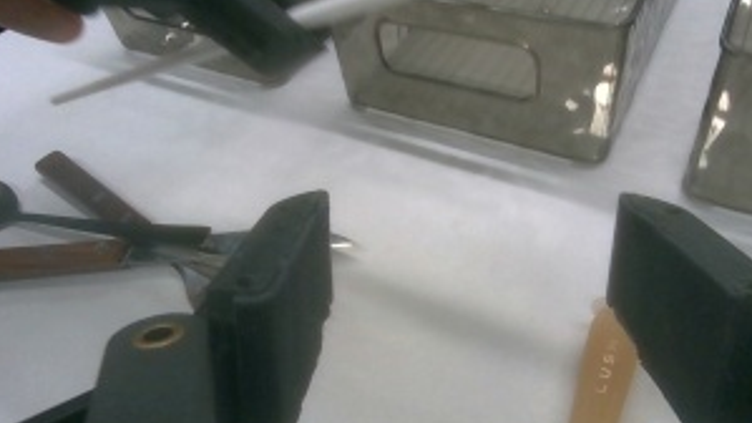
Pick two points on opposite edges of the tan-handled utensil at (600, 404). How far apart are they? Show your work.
True size ≈ 1.5 cm
Endpoints: (573, 398), (622, 410)
Size in pixels = √((622 - 573)² + (410 - 398)²) = 50 px
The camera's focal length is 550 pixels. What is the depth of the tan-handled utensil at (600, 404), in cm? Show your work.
Distance from the camera = focal length · true size / size in pixels = 550 · 1.5 / 50 = 16.5 cm
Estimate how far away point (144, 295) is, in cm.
24.1
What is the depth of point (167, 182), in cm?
29.3
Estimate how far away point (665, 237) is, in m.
0.083
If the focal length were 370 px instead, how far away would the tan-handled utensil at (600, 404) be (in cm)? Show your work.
Distance from the camera = focal length · true size / size in pixels = 370 · 1.5 / 50 = 11.1 cm
